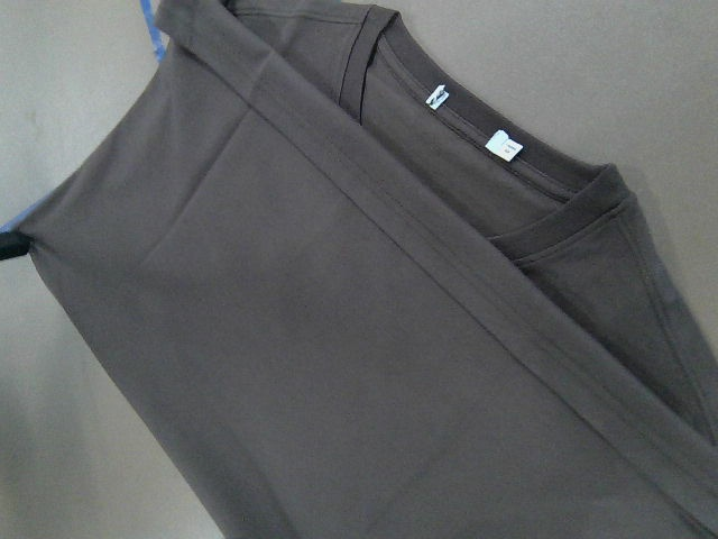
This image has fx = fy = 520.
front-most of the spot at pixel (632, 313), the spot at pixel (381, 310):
the spot at pixel (632, 313)
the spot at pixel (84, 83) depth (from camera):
0.475 metres
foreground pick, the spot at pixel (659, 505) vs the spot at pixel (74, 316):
the spot at pixel (659, 505)
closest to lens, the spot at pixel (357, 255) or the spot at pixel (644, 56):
the spot at pixel (644, 56)
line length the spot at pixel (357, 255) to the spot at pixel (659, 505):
0.220 metres
